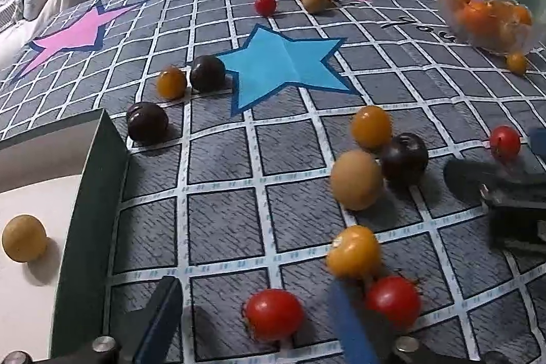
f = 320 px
The distance from the camera to the red tomato seen at (274, 314) comes out to 11 cm.
Side to side, the width of the red tomato seen at (274, 314) is about 2 cm.
